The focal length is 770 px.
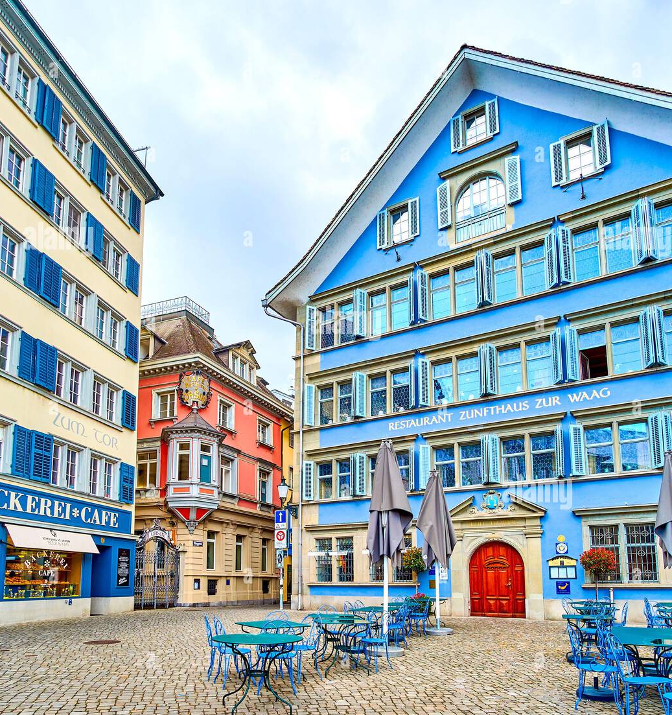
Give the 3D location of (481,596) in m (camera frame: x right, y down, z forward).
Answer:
(4.73, 7.80, 25.04)

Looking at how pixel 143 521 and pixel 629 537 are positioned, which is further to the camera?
pixel 143 521

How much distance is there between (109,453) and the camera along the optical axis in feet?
91.2

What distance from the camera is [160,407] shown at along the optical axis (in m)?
37.2

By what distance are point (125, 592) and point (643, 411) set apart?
18904mm

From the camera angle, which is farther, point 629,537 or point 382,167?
point 382,167

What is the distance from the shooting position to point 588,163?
25.6m

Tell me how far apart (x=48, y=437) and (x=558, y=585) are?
52.3ft

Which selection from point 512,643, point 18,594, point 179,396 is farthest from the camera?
point 179,396

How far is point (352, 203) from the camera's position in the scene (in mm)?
30963

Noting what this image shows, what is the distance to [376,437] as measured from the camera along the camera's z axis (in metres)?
29.0

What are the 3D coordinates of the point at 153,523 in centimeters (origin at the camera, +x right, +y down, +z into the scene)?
(-828, 754, 3509)

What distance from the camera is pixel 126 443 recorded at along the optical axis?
1150 inches

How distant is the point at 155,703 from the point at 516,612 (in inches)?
691

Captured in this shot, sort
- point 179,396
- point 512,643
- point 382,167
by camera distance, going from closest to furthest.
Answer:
1. point 512,643
2. point 382,167
3. point 179,396

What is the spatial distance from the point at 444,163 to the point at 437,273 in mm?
4487

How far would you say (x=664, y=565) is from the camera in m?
21.3

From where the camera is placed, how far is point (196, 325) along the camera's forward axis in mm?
42284

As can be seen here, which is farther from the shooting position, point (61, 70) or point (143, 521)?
point (143, 521)

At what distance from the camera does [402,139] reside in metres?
29.6

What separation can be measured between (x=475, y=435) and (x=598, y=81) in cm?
1230

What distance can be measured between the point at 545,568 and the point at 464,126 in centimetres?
1654

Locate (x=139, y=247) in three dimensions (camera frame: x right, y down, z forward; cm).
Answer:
(-809, -450, 3165)
